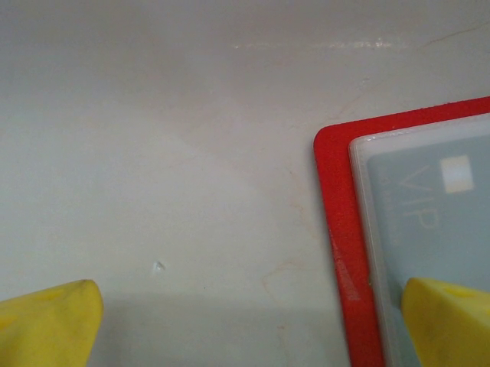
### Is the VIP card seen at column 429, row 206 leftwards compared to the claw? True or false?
false

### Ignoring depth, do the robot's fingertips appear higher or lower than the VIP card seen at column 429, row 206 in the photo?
lower

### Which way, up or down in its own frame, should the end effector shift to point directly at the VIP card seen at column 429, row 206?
up

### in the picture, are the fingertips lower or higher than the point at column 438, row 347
higher

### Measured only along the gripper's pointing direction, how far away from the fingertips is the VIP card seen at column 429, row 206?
approx. 0.8 in

